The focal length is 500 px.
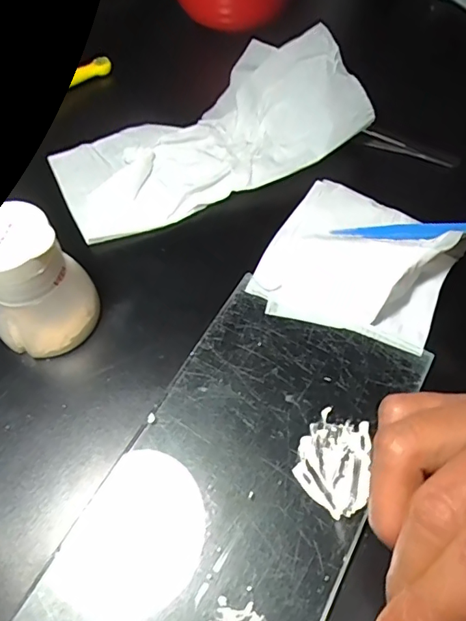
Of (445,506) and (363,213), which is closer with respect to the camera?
(445,506)

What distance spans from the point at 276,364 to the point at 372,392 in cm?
4.6

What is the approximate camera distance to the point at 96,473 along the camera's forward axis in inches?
8.41

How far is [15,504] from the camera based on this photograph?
20.9 cm

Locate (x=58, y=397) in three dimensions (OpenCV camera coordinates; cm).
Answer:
(-8.2, 4.1, 23.4)

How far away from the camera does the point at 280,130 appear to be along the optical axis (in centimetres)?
30.8

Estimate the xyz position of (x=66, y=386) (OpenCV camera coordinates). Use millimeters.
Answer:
(-79, 36, 236)

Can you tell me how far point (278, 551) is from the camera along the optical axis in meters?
0.20

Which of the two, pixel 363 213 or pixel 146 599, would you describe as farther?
pixel 363 213

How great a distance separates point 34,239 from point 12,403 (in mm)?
82

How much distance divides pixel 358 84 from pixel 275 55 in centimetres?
5.9

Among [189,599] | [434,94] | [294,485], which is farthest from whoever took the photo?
[434,94]

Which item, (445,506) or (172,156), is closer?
(445,506)

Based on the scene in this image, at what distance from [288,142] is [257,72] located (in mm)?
54

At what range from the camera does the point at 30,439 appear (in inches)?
8.82

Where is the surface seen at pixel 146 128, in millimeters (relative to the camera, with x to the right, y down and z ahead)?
(-55, -116, 317)

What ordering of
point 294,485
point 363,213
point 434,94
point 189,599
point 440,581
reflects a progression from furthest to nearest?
point 434,94
point 363,213
point 294,485
point 189,599
point 440,581

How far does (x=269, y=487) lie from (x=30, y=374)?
12.5 cm

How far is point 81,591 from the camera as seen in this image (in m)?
0.19

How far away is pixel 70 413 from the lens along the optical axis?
23.0cm

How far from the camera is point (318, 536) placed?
0.20 metres

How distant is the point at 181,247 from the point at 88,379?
90 mm

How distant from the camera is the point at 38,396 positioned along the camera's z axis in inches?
9.23
